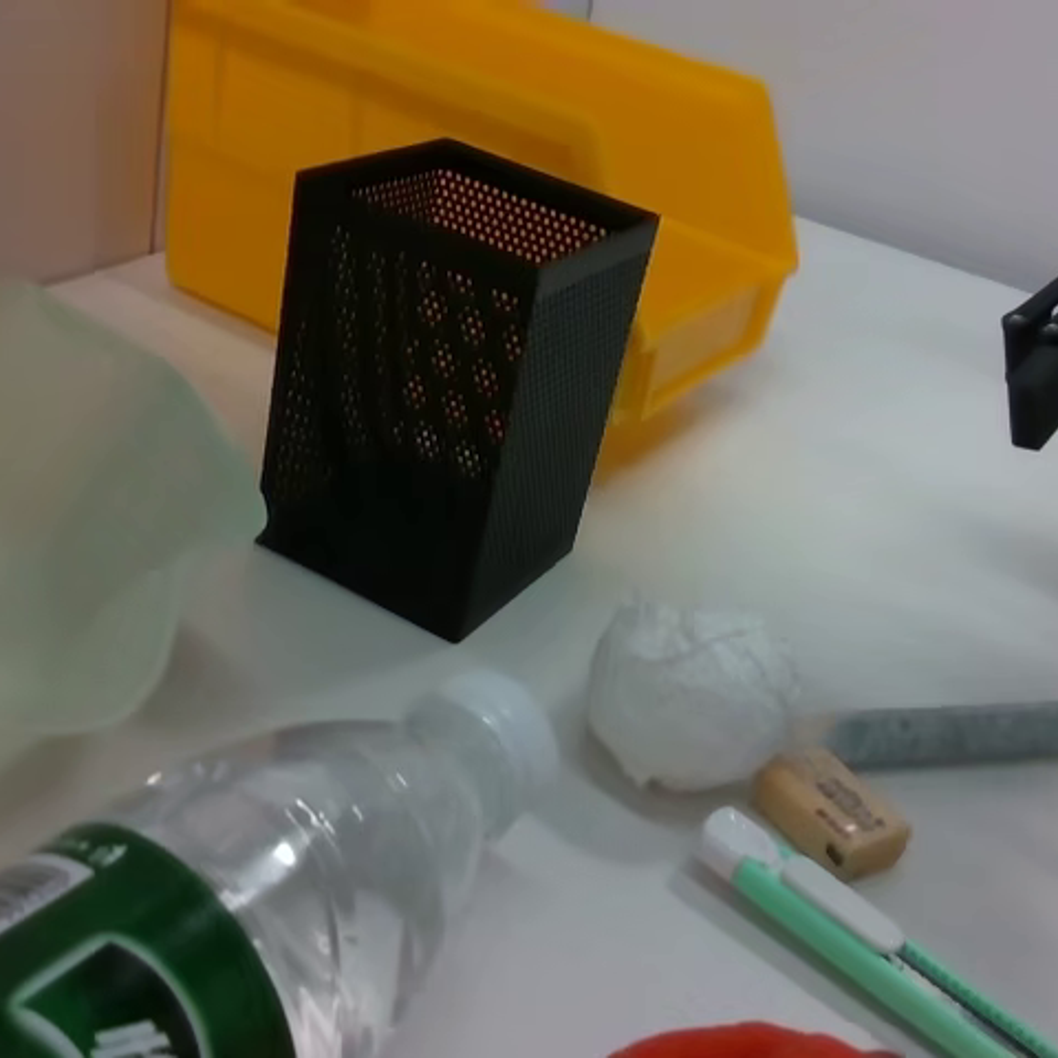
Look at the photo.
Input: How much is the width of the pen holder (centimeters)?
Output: 9.8
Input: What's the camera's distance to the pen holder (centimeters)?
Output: 33.3
